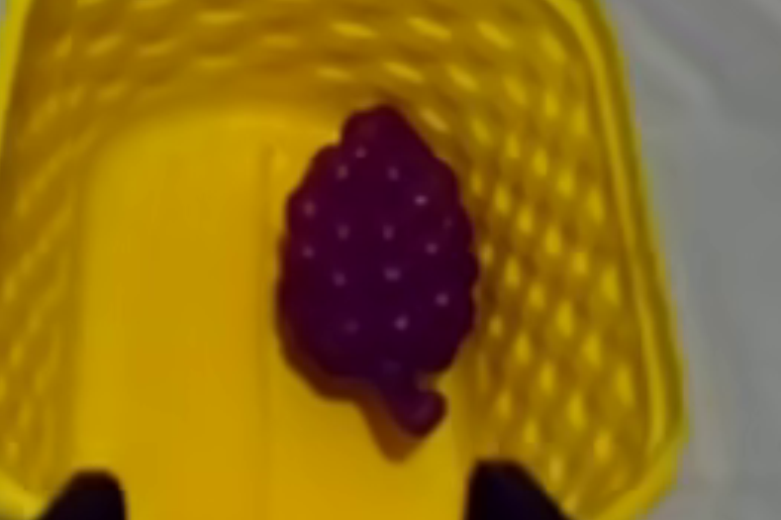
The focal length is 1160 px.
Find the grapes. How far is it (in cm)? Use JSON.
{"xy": [375, 262], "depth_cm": 34.4}
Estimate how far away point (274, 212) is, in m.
0.403
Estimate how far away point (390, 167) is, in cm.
36.4
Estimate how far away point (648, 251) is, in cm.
30.2
